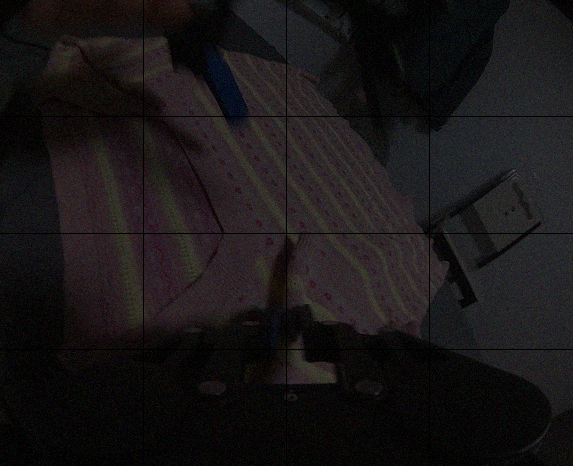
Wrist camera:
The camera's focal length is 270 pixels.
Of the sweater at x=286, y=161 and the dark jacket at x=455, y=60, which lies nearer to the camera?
The sweater.
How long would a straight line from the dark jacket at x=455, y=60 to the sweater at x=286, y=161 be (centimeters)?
Roughly 123.4 centimetres.
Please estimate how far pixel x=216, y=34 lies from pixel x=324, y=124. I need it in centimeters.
Roughly 33.3 centimetres.
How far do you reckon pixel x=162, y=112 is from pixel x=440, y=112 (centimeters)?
Roughly 139.6 centimetres.
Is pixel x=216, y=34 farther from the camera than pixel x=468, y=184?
No.
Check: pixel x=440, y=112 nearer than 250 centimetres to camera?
Yes.
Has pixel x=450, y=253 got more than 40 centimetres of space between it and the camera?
Yes.
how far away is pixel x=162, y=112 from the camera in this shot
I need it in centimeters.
Roughly 19.3 centimetres.
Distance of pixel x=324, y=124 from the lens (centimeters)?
Roughly 40.5 centimetres.
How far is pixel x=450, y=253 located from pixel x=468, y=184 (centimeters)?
Roughly 55.7 centimetres.
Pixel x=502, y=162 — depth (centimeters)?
Roughly 109.6 centimetres.
